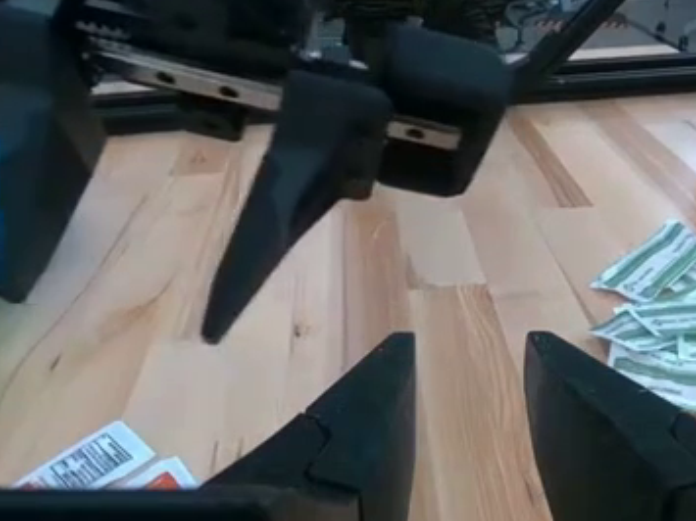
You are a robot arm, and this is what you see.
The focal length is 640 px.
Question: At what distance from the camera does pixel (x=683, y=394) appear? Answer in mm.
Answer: Maybe 250mm.

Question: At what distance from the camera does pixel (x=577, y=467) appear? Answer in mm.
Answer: Maybe 78mm.

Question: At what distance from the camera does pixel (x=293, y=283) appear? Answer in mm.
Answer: Maybe 363mm.

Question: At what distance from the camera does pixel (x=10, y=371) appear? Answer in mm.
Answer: Maybe 323mm.

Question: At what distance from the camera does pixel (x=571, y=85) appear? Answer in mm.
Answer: Maybe 573mm.

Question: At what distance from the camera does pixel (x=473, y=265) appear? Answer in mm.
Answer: Maybe 360mm.

